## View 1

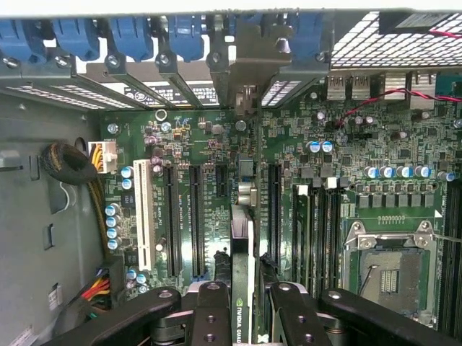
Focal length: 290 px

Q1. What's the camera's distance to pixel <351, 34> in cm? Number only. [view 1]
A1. 12.6

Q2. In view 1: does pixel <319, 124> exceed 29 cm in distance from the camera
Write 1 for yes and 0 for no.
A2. 0

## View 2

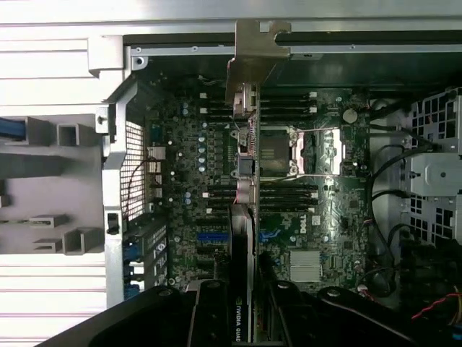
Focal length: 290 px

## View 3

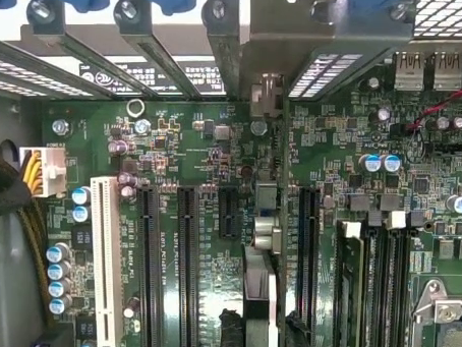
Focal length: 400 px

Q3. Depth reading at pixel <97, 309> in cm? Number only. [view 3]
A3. 19.8

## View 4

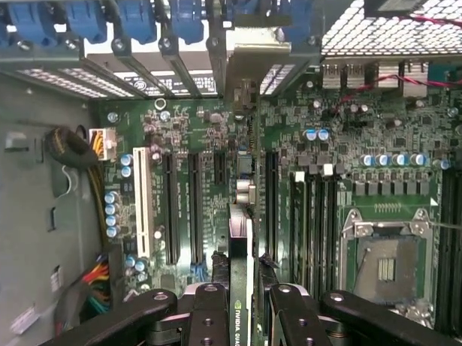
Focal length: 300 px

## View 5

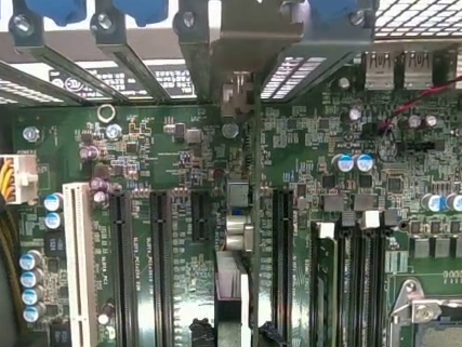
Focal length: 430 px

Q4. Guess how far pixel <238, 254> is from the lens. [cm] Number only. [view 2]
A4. 13.8

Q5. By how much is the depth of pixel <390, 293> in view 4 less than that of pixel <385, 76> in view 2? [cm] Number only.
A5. 9.0

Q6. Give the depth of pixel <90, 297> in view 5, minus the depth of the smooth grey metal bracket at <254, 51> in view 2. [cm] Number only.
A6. 9.1

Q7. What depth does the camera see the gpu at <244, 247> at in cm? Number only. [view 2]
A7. 13.8

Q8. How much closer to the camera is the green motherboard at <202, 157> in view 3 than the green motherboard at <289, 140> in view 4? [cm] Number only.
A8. 3.1

